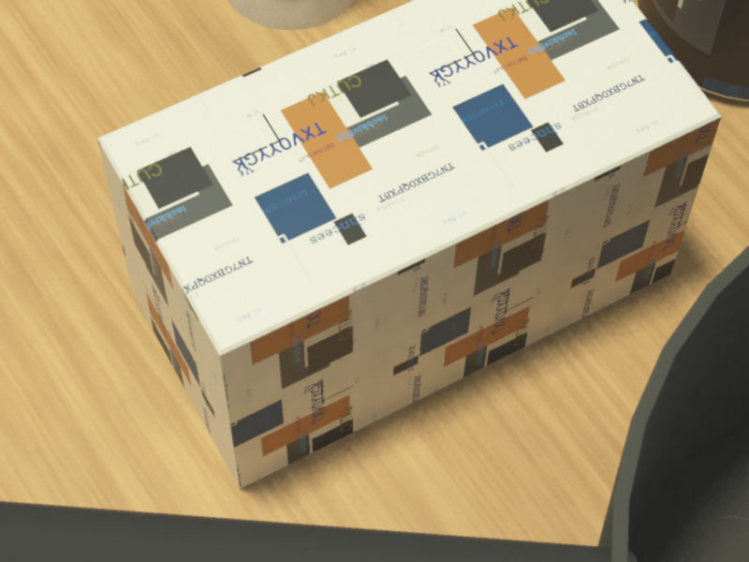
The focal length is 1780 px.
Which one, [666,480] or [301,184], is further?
[666,480]

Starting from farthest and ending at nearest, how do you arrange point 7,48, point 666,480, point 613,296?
point 7,48, point 613,296, point 666,480

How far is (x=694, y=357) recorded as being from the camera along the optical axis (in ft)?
1.261

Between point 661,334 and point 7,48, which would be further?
point 7,48

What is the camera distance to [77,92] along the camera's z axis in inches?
20.72

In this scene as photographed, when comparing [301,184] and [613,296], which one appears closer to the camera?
[301,184]

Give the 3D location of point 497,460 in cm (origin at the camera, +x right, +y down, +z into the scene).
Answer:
(3.3, 4.7, 47.1)

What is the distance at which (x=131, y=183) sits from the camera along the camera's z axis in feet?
1.369

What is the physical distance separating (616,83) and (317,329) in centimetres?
9.5

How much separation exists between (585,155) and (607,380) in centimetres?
8.4

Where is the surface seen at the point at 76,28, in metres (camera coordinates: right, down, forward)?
(-0.090, -0.076, 0.537)

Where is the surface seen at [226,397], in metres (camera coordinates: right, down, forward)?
(-0.035, 0.027, 0.416)

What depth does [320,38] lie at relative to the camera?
536 mm

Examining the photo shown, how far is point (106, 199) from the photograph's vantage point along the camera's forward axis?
0.509 meters

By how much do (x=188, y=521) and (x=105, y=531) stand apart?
0.63 inches

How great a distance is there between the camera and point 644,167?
43.0 cm

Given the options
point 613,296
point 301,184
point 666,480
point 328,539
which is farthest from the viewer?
point 613,296

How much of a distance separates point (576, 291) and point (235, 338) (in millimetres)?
114

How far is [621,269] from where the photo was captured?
0.476 meters

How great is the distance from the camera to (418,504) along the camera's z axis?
1.526 feet

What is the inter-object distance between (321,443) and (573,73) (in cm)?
11.8

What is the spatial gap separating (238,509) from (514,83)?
0.132 metres

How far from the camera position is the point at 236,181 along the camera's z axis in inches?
16.44
